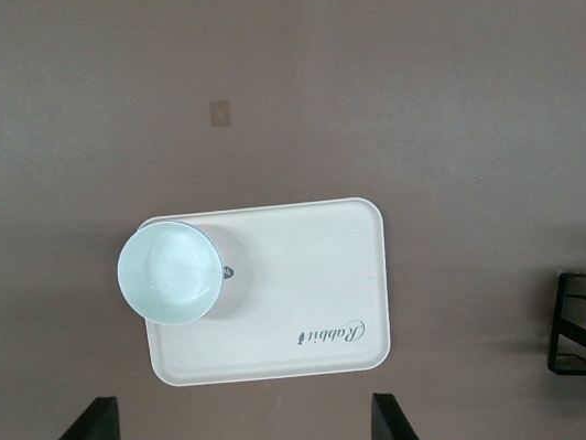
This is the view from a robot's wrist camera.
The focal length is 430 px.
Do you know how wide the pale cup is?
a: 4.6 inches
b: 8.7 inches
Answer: a
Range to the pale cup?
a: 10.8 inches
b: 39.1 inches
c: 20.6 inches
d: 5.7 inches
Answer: c
